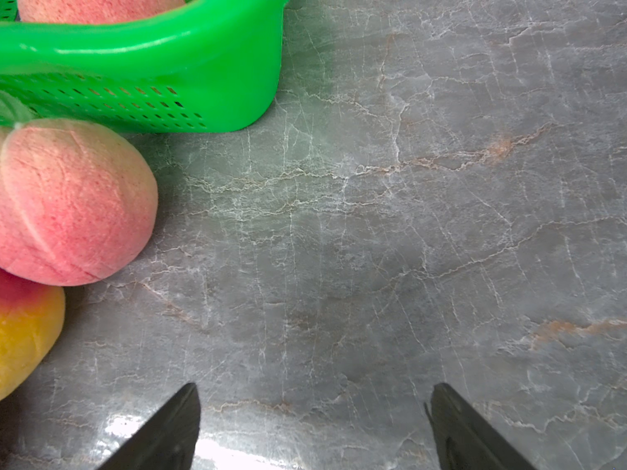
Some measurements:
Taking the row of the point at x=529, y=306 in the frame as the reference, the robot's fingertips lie below it.
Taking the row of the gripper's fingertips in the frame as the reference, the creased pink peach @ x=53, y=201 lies above it.
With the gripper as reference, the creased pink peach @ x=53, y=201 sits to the left.
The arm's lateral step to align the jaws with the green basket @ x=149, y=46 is 0.050m left.
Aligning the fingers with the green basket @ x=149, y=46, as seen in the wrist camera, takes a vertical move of 0.099m up.
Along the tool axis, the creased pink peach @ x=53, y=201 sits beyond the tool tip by 0.042m.
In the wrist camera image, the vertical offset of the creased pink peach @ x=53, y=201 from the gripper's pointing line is 0.052m up.
